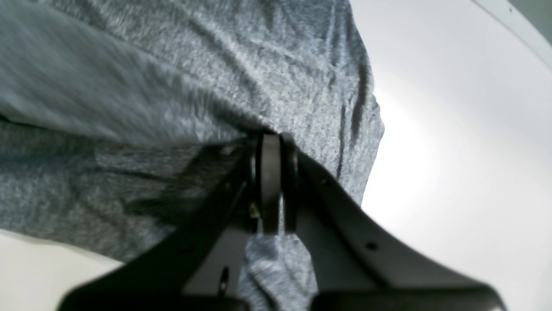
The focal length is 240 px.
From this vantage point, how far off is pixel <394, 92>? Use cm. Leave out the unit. 25.9
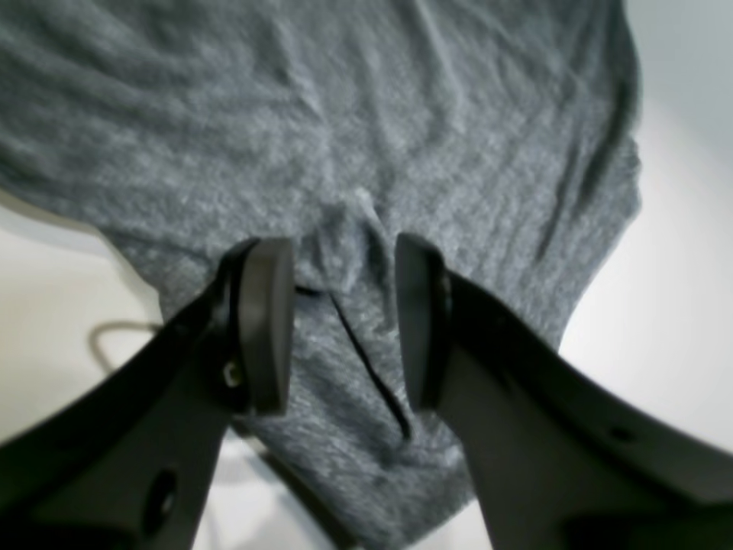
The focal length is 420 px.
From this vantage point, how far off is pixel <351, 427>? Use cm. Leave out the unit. 18.6
